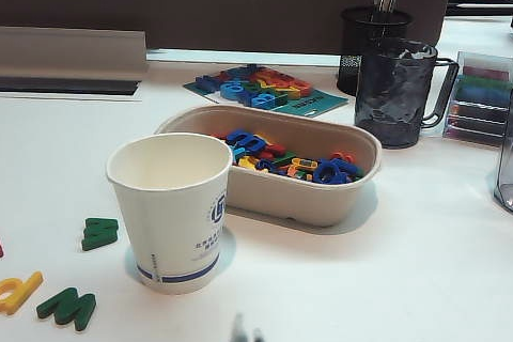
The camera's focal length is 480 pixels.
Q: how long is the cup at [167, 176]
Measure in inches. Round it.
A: 4 inches.
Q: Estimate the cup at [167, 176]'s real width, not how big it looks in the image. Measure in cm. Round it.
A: 6 centimeters.
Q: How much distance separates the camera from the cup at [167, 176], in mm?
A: 332 millimeters.
